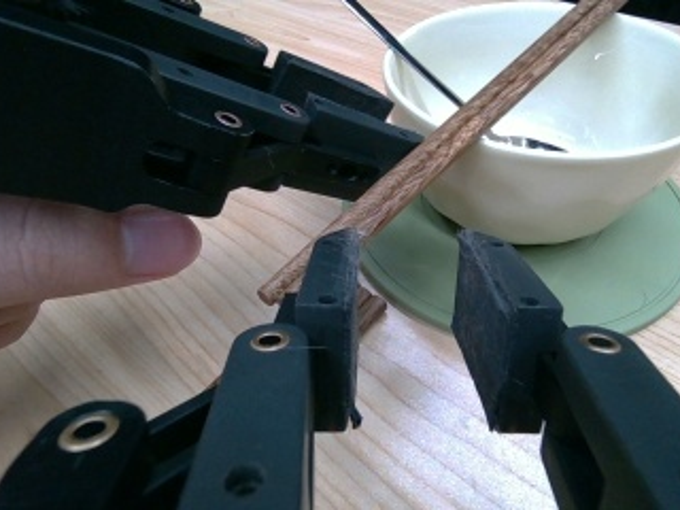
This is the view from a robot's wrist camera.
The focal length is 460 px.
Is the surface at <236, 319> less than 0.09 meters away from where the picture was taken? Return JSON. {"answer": false}
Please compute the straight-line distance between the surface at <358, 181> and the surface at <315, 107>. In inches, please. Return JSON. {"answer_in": 1.0}
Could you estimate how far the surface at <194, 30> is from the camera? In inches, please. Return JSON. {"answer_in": 4.6}
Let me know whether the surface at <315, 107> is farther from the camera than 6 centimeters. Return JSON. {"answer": true}
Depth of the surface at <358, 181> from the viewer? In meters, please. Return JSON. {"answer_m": 0.127}
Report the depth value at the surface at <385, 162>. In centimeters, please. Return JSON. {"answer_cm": 12.8}
